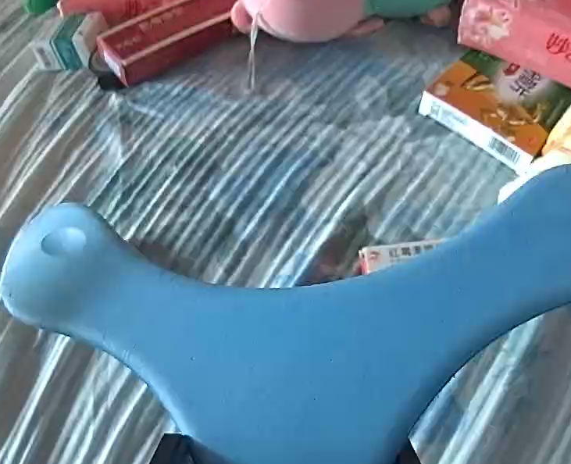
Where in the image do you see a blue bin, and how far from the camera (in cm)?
Not visible.

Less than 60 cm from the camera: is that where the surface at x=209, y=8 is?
Yes.

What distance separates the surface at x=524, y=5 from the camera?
30.0 cm.

